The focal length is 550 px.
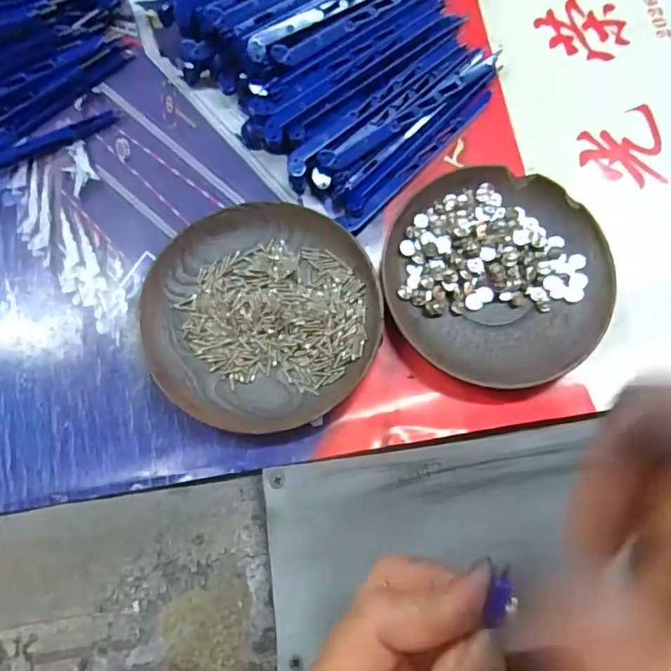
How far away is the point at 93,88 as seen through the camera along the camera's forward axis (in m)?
0.317

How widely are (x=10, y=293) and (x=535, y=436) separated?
10.79 inches

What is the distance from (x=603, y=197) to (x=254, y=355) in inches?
8.21

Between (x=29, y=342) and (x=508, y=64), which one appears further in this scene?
(x=508, y=64)

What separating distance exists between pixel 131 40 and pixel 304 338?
0.213 metres

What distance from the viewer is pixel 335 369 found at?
0.880 ft

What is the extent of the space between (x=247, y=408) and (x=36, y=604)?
130 mm

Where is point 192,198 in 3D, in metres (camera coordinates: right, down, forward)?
(-0.079, -0.076, 0.302)

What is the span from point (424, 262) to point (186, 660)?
0.219 meters

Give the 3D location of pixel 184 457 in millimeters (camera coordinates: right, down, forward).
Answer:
(-73, 59, 265)

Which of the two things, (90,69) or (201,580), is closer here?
(201,580)

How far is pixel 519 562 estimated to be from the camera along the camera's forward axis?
0.241 metres

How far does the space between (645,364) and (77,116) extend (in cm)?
33.4

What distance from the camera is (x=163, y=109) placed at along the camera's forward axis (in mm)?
316

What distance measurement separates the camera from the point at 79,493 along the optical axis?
0.866ft

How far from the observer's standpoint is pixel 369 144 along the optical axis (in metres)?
0.297

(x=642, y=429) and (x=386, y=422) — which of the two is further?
(x=386, y=422)

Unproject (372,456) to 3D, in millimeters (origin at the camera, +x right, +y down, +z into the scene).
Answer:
(18, 58, 262)

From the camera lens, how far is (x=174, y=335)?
0.898 feet

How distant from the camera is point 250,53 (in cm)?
28.7

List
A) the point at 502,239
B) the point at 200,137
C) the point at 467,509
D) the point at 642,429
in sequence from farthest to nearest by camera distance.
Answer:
the point at 200,137 > the point at 502,239 > the point at 467,509 > the point at 642,429

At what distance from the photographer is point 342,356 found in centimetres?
26.8

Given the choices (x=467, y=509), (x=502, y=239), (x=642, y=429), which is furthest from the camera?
(x=502, y=239)
